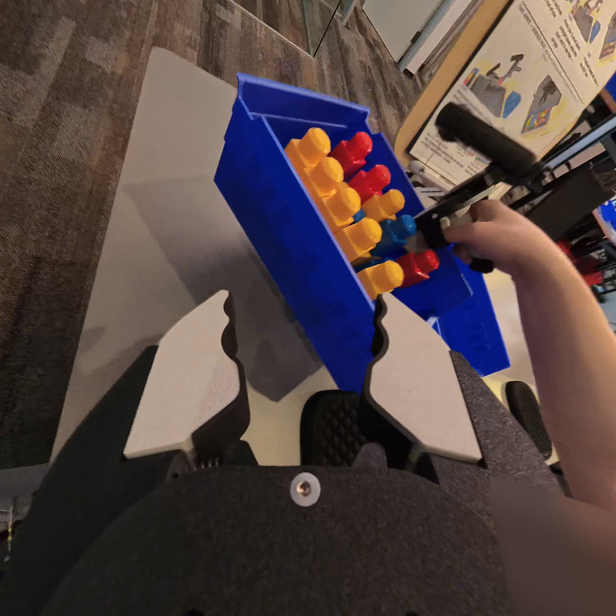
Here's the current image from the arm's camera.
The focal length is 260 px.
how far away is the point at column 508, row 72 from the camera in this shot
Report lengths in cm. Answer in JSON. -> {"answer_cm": 40.8}
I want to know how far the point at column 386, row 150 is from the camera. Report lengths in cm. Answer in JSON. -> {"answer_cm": 33.8}
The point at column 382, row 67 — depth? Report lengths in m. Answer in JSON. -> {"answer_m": 3.112}
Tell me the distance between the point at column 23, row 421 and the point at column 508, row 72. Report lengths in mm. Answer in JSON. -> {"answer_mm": 1308}
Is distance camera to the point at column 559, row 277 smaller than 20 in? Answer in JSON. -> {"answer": true}
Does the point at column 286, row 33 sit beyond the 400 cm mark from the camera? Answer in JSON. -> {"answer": false}
